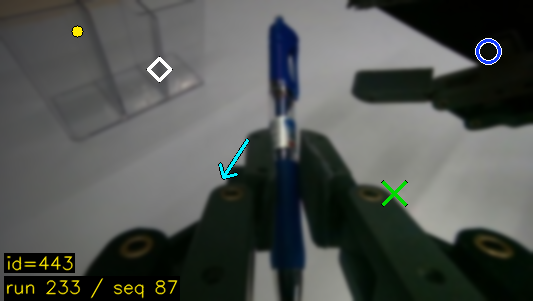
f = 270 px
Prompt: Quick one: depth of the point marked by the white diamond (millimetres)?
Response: Around 223 millimetres

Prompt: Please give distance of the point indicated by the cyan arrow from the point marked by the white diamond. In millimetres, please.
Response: Around 103 millimetres

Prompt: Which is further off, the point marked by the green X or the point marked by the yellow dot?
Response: The point marked by the green X

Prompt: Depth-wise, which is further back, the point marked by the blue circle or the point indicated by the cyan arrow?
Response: The point indicated by the cyan arrow

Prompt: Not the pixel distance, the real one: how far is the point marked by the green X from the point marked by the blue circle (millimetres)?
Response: Around 124 millimetres

